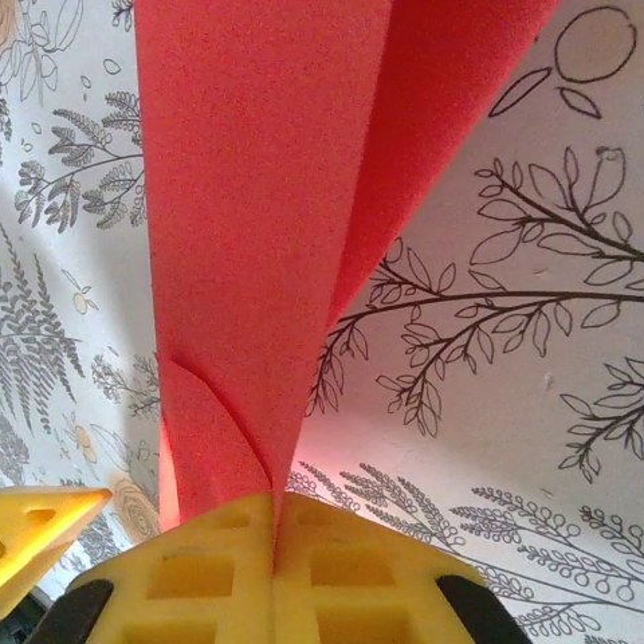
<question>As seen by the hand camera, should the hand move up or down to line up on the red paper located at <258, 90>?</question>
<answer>up</answer>
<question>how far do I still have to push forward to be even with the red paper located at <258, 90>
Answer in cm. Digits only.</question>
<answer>3.9</answer>
